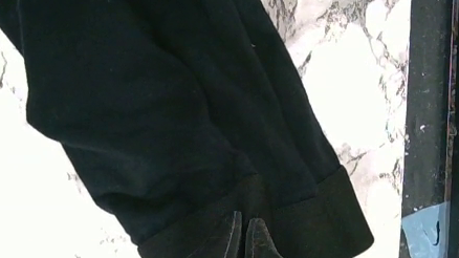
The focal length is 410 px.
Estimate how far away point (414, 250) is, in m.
0.220
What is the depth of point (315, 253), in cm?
17.5
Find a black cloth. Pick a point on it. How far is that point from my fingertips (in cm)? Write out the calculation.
Where the fingertips would meet: at (243, 228), depth ≈ 14.9 cm
Black cloth: at (165, 82), depth ≈ 16.6 cm
Ahead = object depth - fingertip depth = 16.6 - 14.9 = 1.7 cm
Right of the fingertips ≈ -3.3 cm
Down from the fingertips ≈ -5.7 cm
Distance = sqrt(ahead^2 + right^2 + down^2) = sqrt(1.7^2 + (-3.3)^2 + (-5.7)^2) = 6.8 cm
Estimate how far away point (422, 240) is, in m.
0.220
